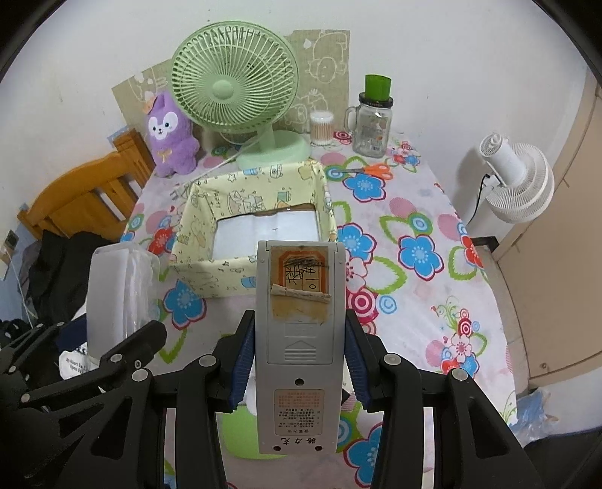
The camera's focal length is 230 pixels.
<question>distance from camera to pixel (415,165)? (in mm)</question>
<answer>Approximately 453 millimeters</answer>
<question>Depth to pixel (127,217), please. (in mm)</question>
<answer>Approximately 677 millimeters</answer>
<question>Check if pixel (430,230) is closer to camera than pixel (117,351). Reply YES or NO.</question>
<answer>NO</answer>
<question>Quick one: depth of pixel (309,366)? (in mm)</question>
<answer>Approximately 100 millimeters</answer>
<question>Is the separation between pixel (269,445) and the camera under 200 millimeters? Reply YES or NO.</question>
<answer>YES</answer>
